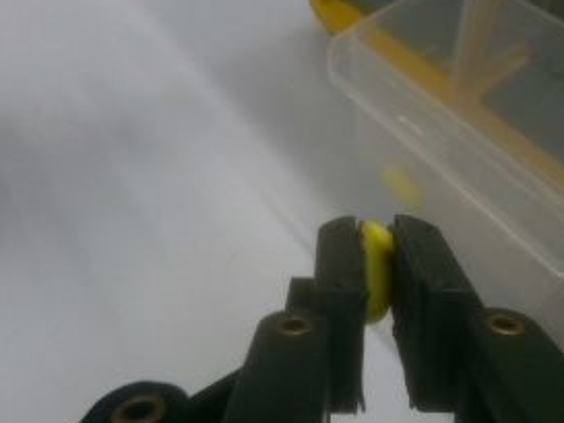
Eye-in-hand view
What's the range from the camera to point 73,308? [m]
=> 0.238 m
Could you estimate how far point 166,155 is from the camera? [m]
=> 0.287 m
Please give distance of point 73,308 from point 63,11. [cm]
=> 26.8 cm
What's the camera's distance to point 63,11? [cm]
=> 38.7 cm
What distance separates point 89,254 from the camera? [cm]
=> 25.4 cm
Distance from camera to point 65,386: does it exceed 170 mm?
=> yes
